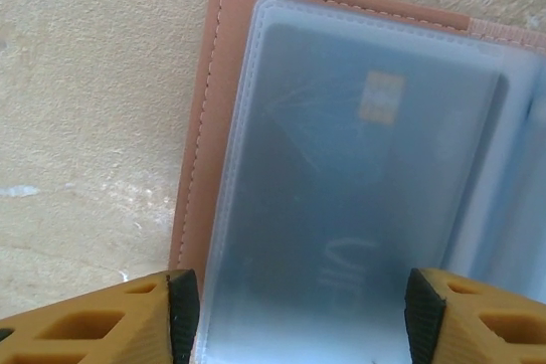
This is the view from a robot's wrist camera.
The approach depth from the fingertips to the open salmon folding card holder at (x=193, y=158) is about 0.02 metres.
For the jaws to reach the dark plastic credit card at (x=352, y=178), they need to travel 0.01 metres to the right, 0.02 metres up and 0.02 metres forward.
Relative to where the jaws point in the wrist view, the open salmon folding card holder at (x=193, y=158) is 0.02 metres up.
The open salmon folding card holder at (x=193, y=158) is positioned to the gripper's left.
